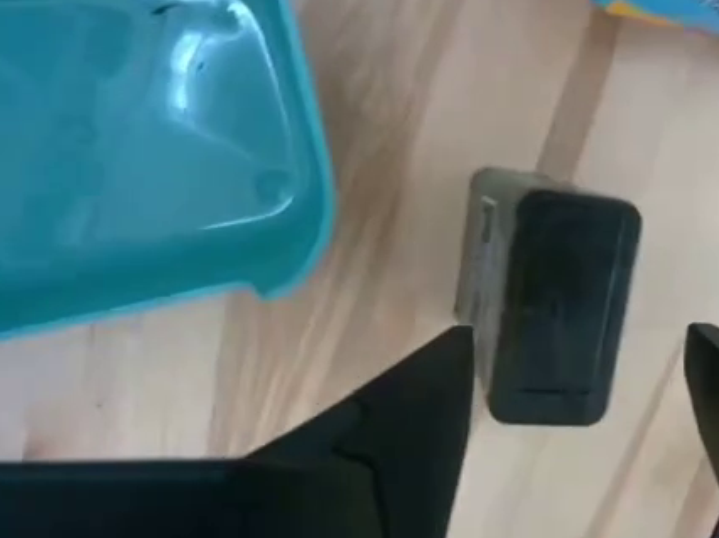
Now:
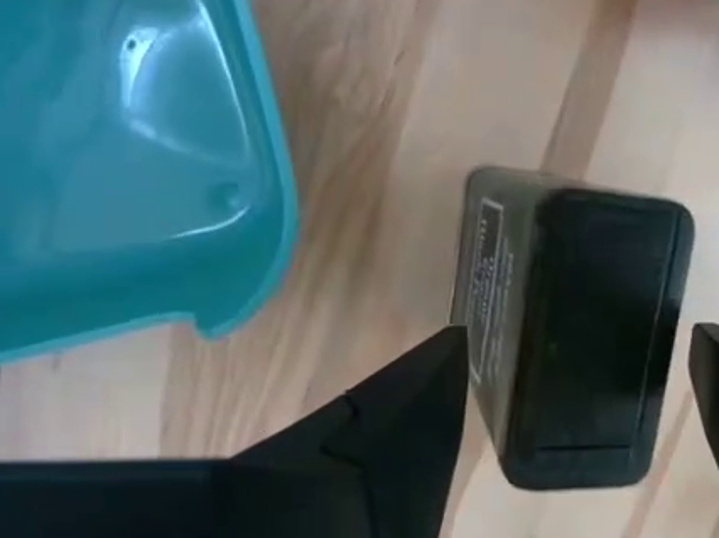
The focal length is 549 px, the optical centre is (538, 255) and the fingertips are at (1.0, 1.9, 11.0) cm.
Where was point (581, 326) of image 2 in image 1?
[549, 296]
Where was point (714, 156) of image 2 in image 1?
[688, 162]
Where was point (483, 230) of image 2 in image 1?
[482, 221]
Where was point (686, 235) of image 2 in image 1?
[633, 229]
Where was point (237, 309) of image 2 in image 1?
[289, 276]
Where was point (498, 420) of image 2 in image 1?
[487, 369]
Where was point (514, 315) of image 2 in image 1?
[499, 290]
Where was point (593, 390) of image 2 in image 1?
[559, 343]
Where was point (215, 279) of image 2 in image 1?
[267, 254]
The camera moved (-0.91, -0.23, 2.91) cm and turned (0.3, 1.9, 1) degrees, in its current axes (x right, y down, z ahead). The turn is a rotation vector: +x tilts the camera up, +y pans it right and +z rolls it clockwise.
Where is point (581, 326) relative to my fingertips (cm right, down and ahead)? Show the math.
In image 1: (549, 296)
Lens distortion: small
With the camera's turn undone = (549, 296) rotated by (-0.3, -1.9, -1) degrees = (532, 299)
Parallax in x = 532 - 581 = -49 px
Pixels from centre = 532 - 538 = -6 px
Depth = (focal length * move right - pixels from centre * move ahead) / parallax = (549 * (-0.91) - (-6) * 2.91) / (-49) = (-499.59 - (-17.46)) / (-49) = -482.13 / (-49) = 9.8 cm
Right of the camera = (x - centre x) * depth / focal length = (581 - 538) * 9.8 / 549 = 0.8 cm
Down from the camera = (y - centre y) * depth / focal length = (326 - 255) * 9.8 / 549 = 1.3 cm
From the fingertips = (right, down, depth) - fingertips = (0.8, 1.3, 9.8) - (1.0, 1.9, 11.0) = (-0.2, -0.6, -1.2) cm
Would the fingertips close on that exact spot? yes
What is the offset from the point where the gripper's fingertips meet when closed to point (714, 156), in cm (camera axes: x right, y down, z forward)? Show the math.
In image 1: (688, 162)
Lens distortion: small
With the camera's turn undone = (688, 162) rotated by (-0.3, -1.9, -1) degrees = (667, 163)
Parallax in x = 667 - 714 = -47 px
Pixels from centre = 667 - 538 = 129 px
Depth = (focal length * move right - pixels from centre * move ahead) / parallax = (549 * (-0.91) - 129 * 2.91) / (-47) = (-499.59 - 375.39) / (-47) = -874.98 / (-47) = 18.6 cm
Right of the camera = (x - centre x) * depth / focal length = (714 - 538) * 18.6 / 549 = 6.0 cm
Down from the camera = (y - centre y) * depth / focal length = (156 - 255) * 18.6 / 549 = -3.4 cm
From the fingertips = (right, down, depth) - fingertips = (6.0, -3.4, 18.6) - (1.0, 1.9, 11.0) = (5.0, -5.3, 7.6) cm
Would the fingertips close on that exact spot? no
